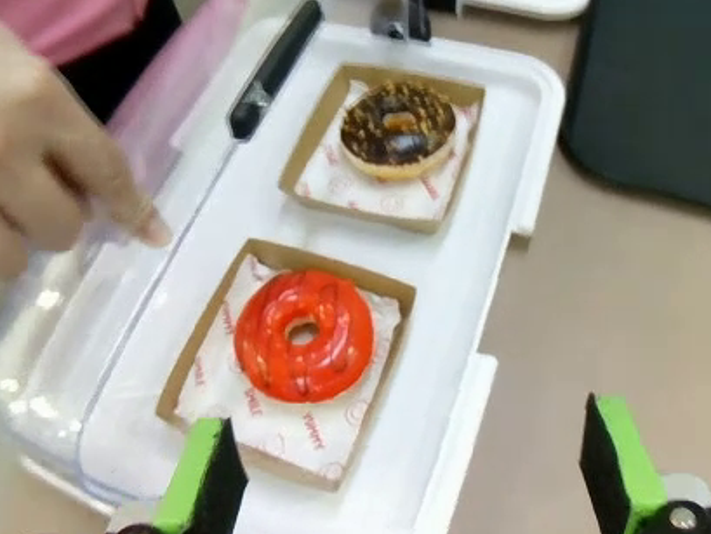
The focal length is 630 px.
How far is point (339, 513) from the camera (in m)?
0.368
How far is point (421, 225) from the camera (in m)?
0.457
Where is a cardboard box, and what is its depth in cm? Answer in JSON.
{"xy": [459, 93], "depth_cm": 52.4}
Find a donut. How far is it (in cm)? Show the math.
Location: (289, 369)
Opposite edges: (235, 336), (374, 336)
Apparent span = 374 − 235 = 139 px
True span ≈ 9.1 cm
Distance from the camera = focal length × true span / apparent span = 630 × 9.1 / 139 = 41.2 cm
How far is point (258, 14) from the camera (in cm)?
34.5
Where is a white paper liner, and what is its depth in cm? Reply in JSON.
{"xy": [313, 439], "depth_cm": 39.6}
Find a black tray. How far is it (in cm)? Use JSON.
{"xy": [692, 100], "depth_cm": 52.9}
